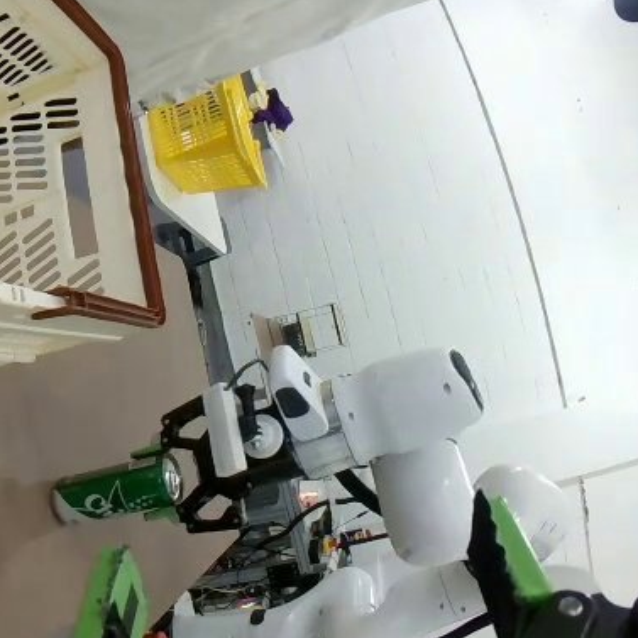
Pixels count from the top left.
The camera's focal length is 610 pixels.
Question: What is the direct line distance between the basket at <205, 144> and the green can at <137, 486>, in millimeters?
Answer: Around 828 mm, point to point.

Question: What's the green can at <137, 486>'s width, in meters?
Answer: About 0.05 m across.

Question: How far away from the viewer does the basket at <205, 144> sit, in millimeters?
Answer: Maybe 1175 mm.

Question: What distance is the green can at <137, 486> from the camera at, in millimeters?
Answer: About 586 mm.

